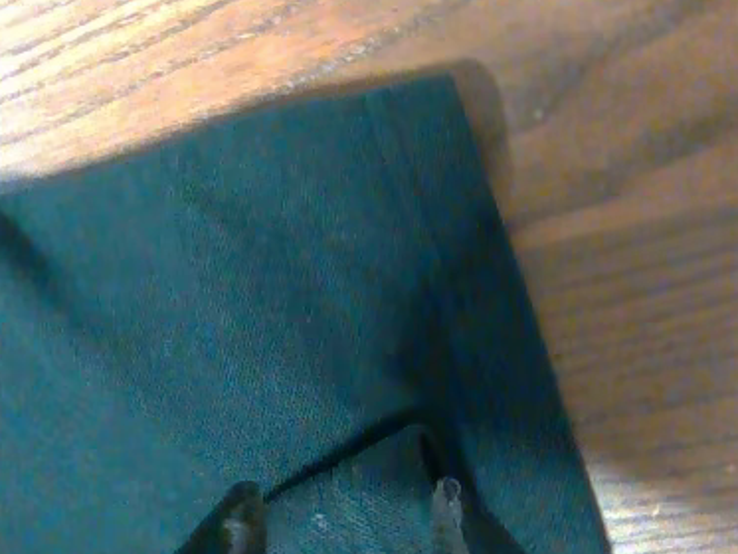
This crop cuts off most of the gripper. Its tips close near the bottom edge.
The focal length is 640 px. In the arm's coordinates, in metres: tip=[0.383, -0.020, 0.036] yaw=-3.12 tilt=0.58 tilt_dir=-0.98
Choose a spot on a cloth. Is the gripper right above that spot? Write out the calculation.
Cloth: pixel (22, 365)
Going straight down, the gripper lands at: (414, 469)
Gap right in the picture ≈ -0.112 m
Gap up in the picture ≈ 0.019 m
Picture right, in the arm's axes = (cos(yaw), sin(yaw)) = (cos(-3.12), sin(-3.12)) = (-1.000, -0.022)
Picture up, in the arm's axes = (-sin(yaw), cos(yaw)) = (0.022, -1.000)
Move = gap right × picture right + gap up × picture up = -0.112 × (-1.000, -0.022) + 0.019 × (0.022, -1.000) = (0.112, -0.017) m
New position = tip + move = (0.383, -0.020) + (0.112, -0.017) = (0.495, -0.037) m
Distance to move = √(0.112² + (-0.017)²) = 0.113 m
Lined up (within 0.02 m)? 0.113 ≥ 0.02, so no
